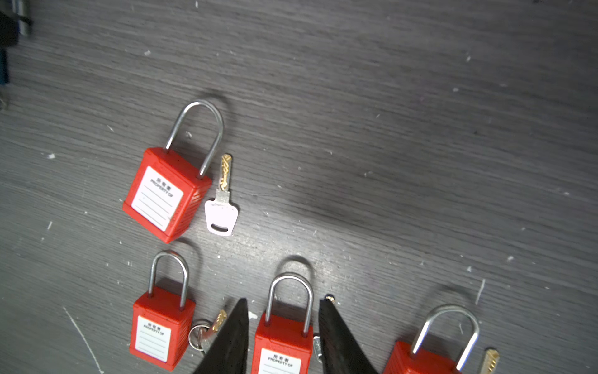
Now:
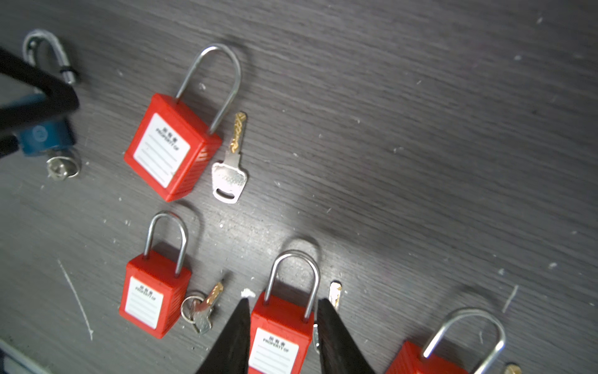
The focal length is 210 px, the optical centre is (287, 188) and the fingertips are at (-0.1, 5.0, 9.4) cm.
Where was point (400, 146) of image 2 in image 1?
[369, 170]
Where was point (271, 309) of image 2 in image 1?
[272, 329]
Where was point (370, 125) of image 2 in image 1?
[342, 155]
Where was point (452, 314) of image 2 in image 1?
[434, 311]
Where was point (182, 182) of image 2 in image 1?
[179, 224]
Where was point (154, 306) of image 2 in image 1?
[163, 340]
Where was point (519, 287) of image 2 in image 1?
[485, 280]
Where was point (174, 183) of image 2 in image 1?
[171, 226]
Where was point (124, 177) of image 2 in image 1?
[122, 222]
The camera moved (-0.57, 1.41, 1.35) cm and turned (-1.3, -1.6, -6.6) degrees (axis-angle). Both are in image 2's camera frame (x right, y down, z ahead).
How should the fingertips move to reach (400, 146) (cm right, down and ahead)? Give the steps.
In image 1: (369, 170)
Lens distortion: small
Corrected for the turn = (369, 170) rotated by (1.3, 1.6, 6.6) degrees = (378, 175)
Parallax in y = 175 - 146 = 29 px
Pixels from centre = 175 - 188 = -13 px
Depth = (focal length · move down - pixels from centre · move ahead) / parallax = (210 · 1.41 - (-13) · 1.35) / 29 = (296.1 - (-17.55)) / 29 = 313.65 / 29 = 10.8 cm
Right of the camera = (x - centre x) · depth / focal length = (400 - 287) · 10.8 / 210 = 5.8 cm
Down from the camera = (y - centre y) · depth / focal length = (146 - 188) · 10.8 / 210 = -2.2 cm
Offset = (right, down, depth) - fingertips = (5.8, -2.2, 10.8) - (-0.1, 5.0, 9.4) = (5.9, -7.2, 1.4) cm
Is that point where the fingertips would close? no
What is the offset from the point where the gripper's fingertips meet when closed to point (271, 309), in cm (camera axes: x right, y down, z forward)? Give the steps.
In image 1: (272, 329)
Lens distortion: small, but non-square pixels can throw off triangulation
Estimated depth ≈ 13.2 cm
Right of the camera ≈ -1.0 cm
Down from the camera ≈ 7.2 cm
Offset = (right, down, depth) - fingertips = (-1.0, 7.2, 13.2) - (-0.1, 5.0, 9.4) = (-0.9, 2.2, 3.8) cm
Is that point where the fingertips would close? no
